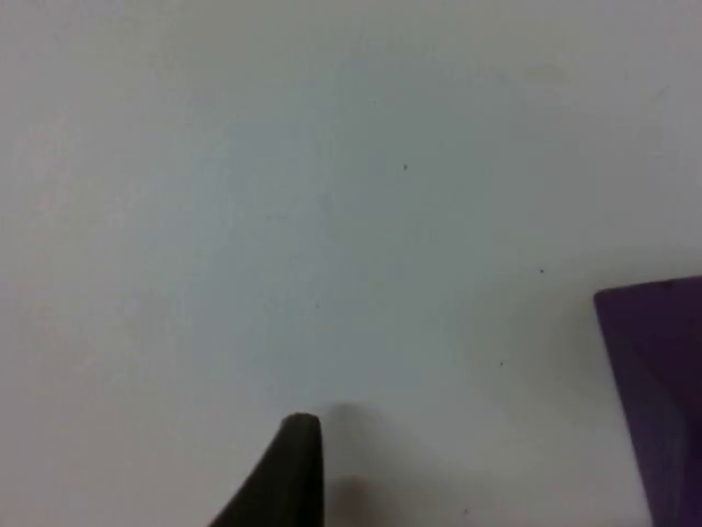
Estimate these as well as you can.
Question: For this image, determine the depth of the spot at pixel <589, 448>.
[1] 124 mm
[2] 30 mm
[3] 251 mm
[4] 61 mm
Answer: 1

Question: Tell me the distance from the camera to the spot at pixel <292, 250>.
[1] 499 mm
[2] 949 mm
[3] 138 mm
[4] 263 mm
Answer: 3

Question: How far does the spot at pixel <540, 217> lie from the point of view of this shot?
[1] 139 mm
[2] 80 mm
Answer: 1

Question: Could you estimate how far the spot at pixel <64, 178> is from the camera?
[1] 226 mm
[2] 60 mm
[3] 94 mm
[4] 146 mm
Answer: 4

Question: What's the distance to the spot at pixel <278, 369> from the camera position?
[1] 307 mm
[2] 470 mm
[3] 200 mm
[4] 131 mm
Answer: 4

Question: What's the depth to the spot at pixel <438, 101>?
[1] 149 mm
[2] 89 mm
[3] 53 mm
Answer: 1

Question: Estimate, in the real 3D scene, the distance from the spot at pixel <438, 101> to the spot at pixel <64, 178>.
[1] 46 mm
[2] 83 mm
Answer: 2

